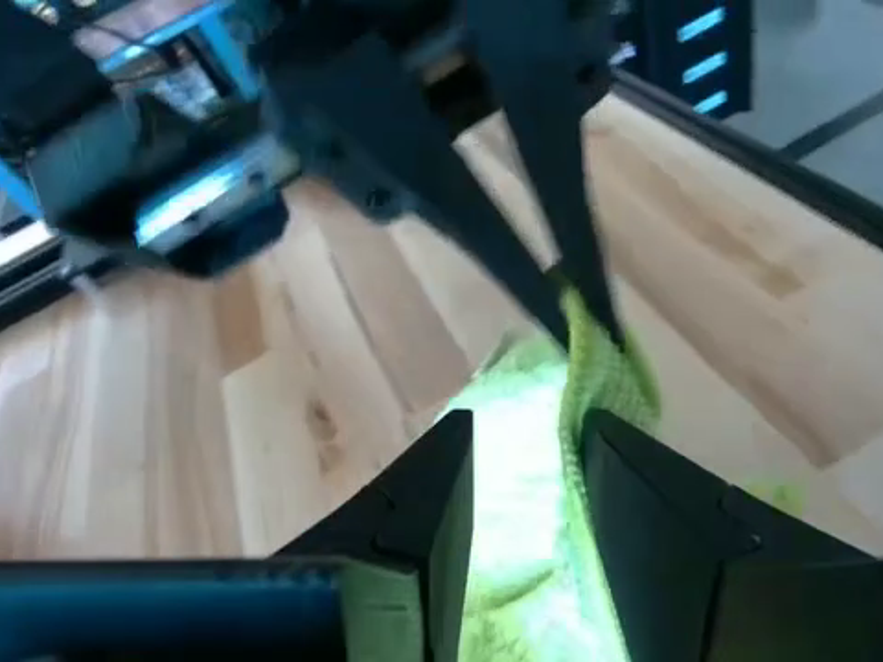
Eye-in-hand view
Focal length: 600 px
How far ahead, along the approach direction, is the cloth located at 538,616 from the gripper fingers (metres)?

The cloth located at 538,616 is 0.055m ahead.

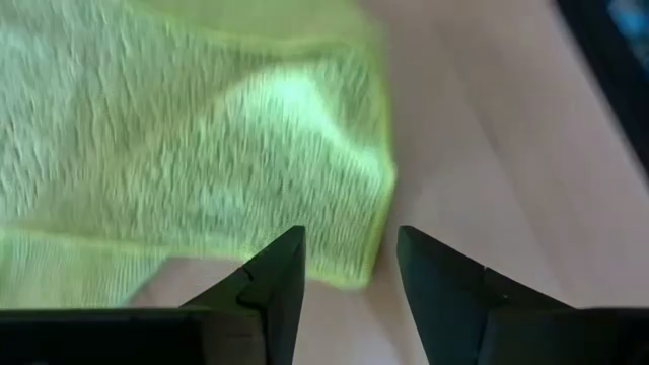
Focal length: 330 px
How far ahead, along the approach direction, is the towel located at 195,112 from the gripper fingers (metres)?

The towel located at 195,112 is 0.054m ahead.

